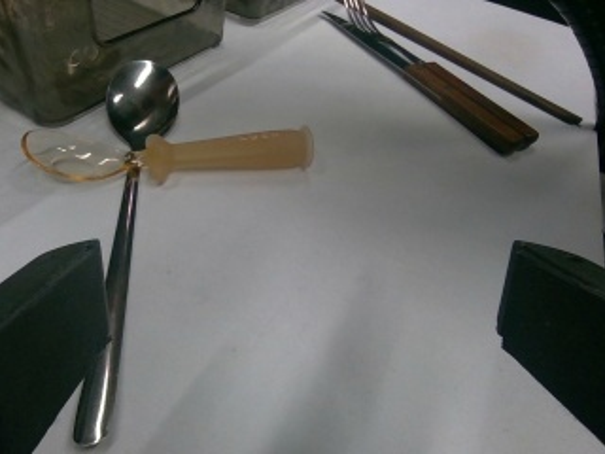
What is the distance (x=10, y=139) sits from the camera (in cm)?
18.2

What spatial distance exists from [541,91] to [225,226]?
0.306 metres

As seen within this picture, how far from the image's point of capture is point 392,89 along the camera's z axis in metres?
0.297

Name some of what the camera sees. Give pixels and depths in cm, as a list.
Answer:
- metal spoon (120, 265): 15.0 cm
- translucent orange spoon (233, 152): 19.6 cm

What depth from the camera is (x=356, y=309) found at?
0.537 ft

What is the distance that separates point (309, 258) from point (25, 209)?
0.119 meters

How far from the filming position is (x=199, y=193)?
0.186 metres

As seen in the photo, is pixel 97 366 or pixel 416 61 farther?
pixel 416 61

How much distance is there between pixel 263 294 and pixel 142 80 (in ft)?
0.418

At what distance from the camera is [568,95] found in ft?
1.166

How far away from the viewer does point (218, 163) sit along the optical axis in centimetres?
19.5

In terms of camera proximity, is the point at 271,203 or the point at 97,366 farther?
the point at 271,203

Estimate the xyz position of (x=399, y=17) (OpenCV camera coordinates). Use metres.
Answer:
(0.093, -0.202, 0.405)

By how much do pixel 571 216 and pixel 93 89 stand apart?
0.265 meters

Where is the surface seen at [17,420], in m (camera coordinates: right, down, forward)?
(-0.043, 0.029, 0.058)

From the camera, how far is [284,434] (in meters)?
0.126

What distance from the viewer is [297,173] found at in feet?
0.695

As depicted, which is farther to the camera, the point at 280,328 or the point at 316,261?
the point at 316,261
